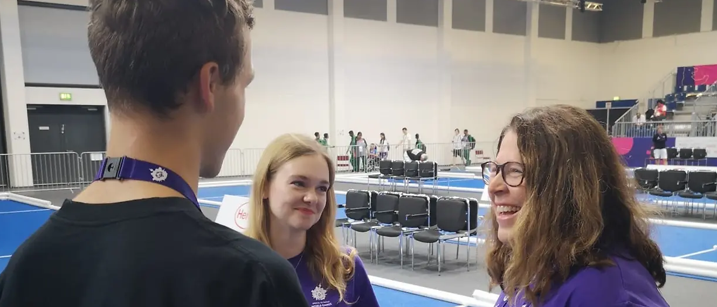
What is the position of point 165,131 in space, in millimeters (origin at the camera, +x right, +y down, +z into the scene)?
(-280, -32, 711)

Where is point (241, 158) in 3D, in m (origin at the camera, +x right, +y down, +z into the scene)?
(-4.27, 0.17, 17.83)

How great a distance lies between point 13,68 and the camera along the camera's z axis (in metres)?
14.4

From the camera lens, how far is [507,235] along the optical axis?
150 cm

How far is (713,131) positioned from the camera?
17.2 m

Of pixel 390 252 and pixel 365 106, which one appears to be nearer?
pixel 390 252

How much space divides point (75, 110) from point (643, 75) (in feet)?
85.8

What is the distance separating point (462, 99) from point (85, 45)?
15358 mm

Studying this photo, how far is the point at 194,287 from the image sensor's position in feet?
2.06

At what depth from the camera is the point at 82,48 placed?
52.2 ft

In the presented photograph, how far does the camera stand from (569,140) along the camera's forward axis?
1271mm

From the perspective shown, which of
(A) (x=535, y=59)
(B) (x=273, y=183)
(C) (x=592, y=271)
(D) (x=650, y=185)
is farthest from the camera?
(A) (x=535, y=59)

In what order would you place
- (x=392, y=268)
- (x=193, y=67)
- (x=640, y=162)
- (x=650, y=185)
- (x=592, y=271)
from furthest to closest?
(x=640, y=162) → (x=650, y=185) → (x=392, y=268) → (x=592, y=271) → (x=193, y=67)

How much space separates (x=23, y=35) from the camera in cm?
1483

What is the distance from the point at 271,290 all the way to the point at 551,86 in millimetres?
27134

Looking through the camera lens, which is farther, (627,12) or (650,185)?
(627,12)

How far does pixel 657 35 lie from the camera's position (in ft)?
81.7

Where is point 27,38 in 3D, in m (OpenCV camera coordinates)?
(-10.06, -3.49, 14.92)

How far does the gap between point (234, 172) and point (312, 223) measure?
16410 millimetres

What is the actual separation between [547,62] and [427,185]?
14800 mm

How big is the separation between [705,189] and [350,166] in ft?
39.5

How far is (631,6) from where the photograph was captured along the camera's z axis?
1006 inches

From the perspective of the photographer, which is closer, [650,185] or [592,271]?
[592,271]
